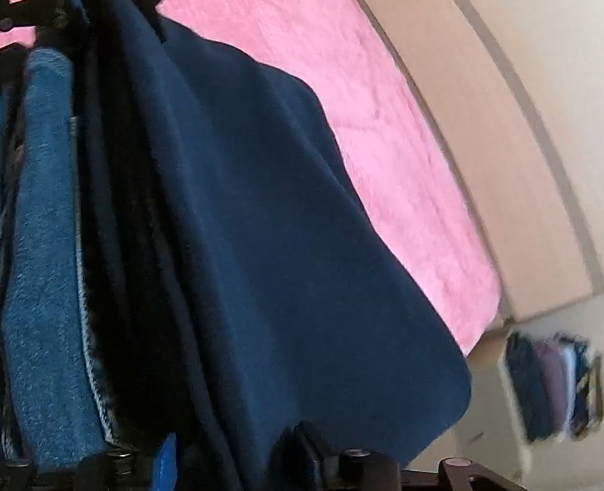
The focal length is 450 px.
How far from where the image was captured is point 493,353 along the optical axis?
4.810ft

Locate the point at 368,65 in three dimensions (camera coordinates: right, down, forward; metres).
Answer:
(0.203, -0.520, 1.249)

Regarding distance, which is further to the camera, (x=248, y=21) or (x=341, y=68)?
(x=341, y=68)

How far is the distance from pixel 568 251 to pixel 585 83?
1.878ft

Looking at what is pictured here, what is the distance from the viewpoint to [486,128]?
1.47m

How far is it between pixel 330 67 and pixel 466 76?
2.486ft

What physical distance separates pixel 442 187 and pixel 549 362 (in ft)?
2.33

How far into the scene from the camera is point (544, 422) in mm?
1401

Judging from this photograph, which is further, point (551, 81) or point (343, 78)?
point (551, 81)

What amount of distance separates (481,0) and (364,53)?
606 mm

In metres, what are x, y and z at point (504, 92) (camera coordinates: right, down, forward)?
(0.708, -0.547, 1.424)

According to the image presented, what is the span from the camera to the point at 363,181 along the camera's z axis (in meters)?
0.82

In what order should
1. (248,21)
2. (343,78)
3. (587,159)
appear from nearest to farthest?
(248,21) → (343,78) → (587,159)

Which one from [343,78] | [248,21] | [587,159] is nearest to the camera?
[248,21]

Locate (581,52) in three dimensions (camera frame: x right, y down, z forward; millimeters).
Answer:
(967, -697, 1257)

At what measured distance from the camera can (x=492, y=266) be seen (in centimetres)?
150.1

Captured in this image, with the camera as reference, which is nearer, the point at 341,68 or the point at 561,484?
the point at 341,68

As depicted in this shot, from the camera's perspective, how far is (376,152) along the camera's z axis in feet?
3.12

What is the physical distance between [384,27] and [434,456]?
5.387ft

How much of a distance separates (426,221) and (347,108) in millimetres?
313

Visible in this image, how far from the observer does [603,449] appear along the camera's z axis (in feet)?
4.26

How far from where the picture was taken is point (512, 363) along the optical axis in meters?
1.47

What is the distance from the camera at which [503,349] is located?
4.812 feet
